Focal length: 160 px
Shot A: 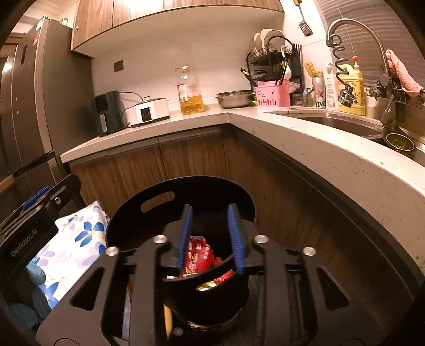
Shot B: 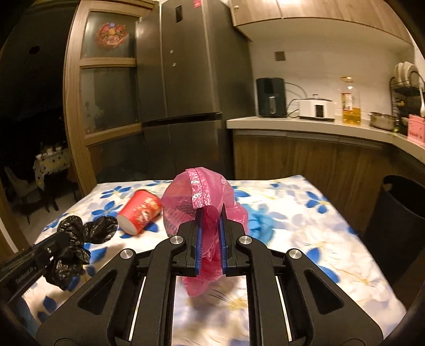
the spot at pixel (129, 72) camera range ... 110.3 centimeters
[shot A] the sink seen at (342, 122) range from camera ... 49.1 centimeters
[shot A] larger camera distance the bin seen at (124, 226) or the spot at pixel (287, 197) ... the spot at pixel (287, 197)
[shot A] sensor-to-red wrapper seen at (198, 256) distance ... 31.5 centimeters
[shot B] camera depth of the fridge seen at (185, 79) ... 83.8 centimeters
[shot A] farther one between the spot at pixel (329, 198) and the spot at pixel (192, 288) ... the spot at pixel (329, 198)
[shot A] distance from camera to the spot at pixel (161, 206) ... 32.8 centimeters
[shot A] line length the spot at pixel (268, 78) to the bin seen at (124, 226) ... 122.1 centimeters
